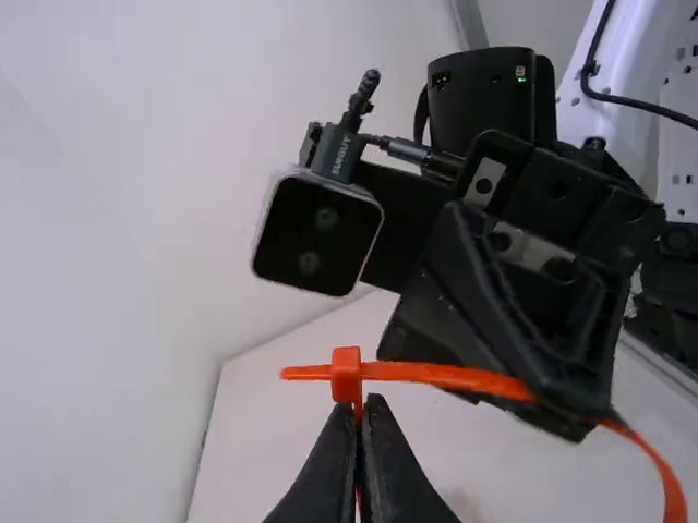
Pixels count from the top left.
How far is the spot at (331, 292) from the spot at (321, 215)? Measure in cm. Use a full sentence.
The vector from the spot at (331, 292) to the spot at (321, 215) has a length of 3 cm.
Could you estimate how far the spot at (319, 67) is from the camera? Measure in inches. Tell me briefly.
The depth of the spot at (319, 67) is 32 in.
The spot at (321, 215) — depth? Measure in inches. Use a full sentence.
The camera sees the spot at (321, 215) at a depth of 6 in.
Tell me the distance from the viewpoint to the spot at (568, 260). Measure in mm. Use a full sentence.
The spot at (568, 260) appears at a camera distance of 135 mm.
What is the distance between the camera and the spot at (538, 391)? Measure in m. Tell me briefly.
The spot at (538, 391) is at a depth of 0.08 m.
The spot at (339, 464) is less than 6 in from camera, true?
Yep
